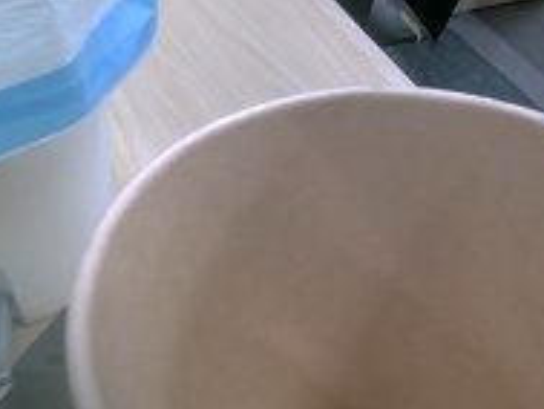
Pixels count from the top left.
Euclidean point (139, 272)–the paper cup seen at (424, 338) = 3.1 in.
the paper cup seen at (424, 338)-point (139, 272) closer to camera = Point (139, 272).
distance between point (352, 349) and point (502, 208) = 2.3 in.
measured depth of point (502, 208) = 4.0 in.
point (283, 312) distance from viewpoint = 4.9 in.
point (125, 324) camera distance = 3.1 in.
